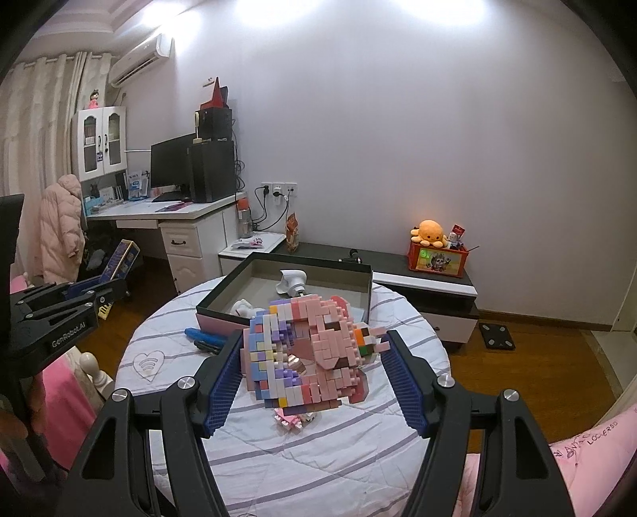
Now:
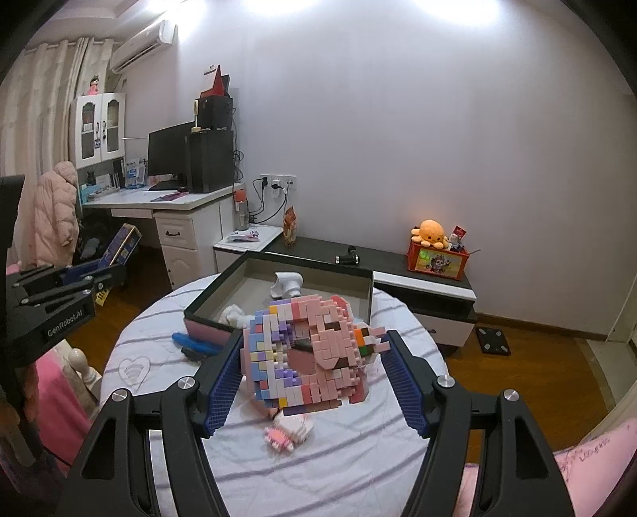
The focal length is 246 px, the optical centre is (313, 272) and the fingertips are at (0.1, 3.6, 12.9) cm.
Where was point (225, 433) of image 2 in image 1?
[235, 415]
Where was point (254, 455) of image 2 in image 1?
[265, 434]
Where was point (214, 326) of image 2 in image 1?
[225, 318]
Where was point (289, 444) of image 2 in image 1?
[297, 423]
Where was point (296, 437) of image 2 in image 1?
[304, 415]
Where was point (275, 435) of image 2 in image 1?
[284, 416]
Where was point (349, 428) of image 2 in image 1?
[354, 408]
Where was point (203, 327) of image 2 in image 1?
[214, 321]
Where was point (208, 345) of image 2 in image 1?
[218, 337]
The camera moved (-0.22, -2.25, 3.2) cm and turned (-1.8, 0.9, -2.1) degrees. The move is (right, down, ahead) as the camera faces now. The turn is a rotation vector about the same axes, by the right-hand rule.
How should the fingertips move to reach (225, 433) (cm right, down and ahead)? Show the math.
In image 1: (235, 415)
Lens distortion: too large to triangulate
Depth ≈ 23.1 cm
Right of the camera ≈ -10.4 cm
Down from the camera ≈ 19.0 cm
From the fingertips = (right, down, depth) - fingertips = (-10.4, 19.0, 23.1) - (0.1, 3.6, 12.9) = (-10.5, 15.4, 10.2) cm
Between the fingers? no
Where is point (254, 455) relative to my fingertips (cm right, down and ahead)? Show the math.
In image 1: (265, 434)
Lens distortion: too large to triangulate
Depth ≈ 21.2 cm
Right of the camera ≈ -6.5 cm
Down from the camera ≈ 20.3 cm
From the fingertips = (right, down, depth) - fingertips = (-6.5, 20.3, 21.2) - (0.1, 3.6, 12.9) = (-6.6, 16.7, 8.3) cm
Between the fingers? no
